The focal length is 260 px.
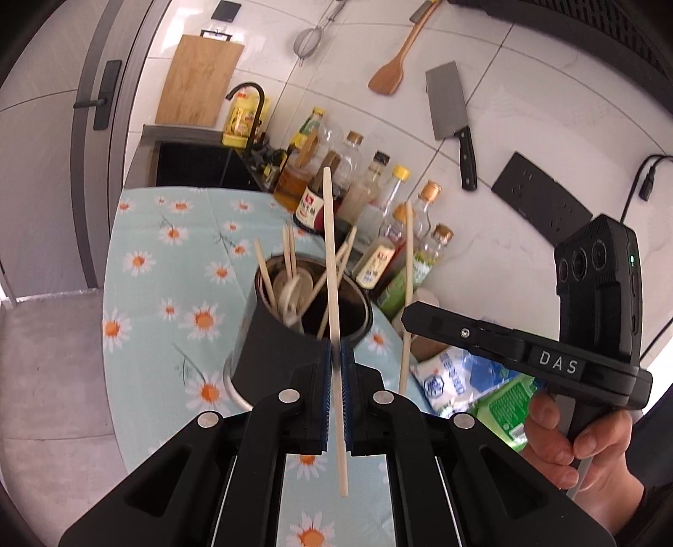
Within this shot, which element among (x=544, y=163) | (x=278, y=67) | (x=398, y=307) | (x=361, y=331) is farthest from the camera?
(x=278, y=67)

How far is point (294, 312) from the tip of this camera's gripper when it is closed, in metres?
0.119

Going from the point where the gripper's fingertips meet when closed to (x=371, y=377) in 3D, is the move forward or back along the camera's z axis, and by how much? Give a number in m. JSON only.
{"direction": "back", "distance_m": 0.039}

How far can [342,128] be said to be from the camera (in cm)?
62.8

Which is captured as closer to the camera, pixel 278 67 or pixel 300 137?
pixel 300 137

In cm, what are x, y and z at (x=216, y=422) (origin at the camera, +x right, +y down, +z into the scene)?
(-3.7, 4.3, 6.4)

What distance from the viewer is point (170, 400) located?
0.222 m

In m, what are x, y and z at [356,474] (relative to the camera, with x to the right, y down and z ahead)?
(0.022, 0.233, 0.251)

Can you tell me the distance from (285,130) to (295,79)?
9.17 inches

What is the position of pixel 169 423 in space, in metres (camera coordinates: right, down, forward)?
(-0.180, 0.151, 0.203)

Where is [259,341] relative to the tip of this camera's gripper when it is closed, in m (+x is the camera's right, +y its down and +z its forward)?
(-0.061, 0.013, 0.064)

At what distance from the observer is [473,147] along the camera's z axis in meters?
0.383

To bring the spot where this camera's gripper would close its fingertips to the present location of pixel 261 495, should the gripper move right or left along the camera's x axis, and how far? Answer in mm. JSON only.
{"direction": "left", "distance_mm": 17}

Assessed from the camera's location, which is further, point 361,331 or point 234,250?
point 234,250

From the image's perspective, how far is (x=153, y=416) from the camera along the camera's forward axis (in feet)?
0.648

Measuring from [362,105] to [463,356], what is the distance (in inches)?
24.74

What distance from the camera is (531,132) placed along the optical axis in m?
0.294

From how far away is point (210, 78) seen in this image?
0.648m

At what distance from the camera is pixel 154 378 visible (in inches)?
9.04

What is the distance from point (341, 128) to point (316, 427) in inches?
28.82

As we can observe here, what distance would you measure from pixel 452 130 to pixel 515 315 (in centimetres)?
35.5

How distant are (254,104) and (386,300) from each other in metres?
0.874

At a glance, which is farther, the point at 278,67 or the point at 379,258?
the point at 278,67

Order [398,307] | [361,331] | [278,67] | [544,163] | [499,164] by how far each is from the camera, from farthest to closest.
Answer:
[278,67] → [398,307] → [499,164] → [544,163] → [361,331]

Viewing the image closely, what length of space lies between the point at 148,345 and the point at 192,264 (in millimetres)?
167

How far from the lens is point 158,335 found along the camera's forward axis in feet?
0.882

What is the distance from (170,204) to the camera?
1.517 ft
